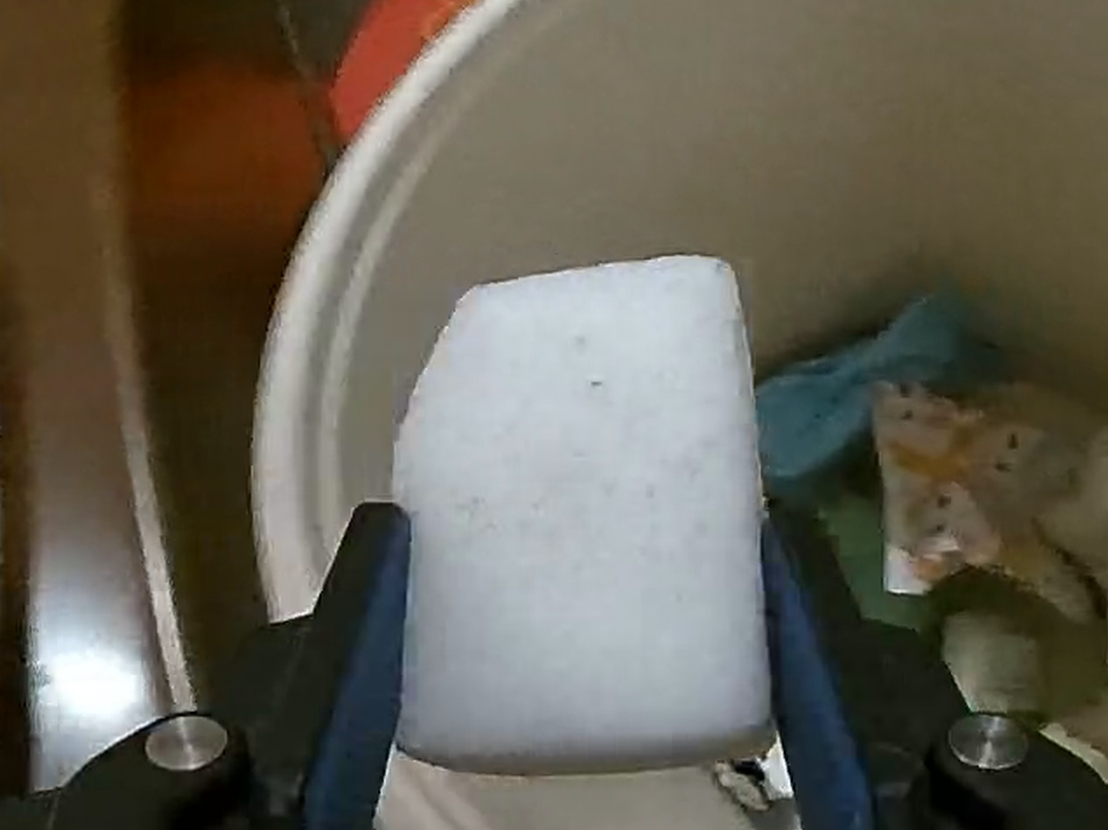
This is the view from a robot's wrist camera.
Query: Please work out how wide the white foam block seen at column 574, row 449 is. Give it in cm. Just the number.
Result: 3.9
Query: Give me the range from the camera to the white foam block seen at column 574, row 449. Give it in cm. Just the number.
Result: 12.0
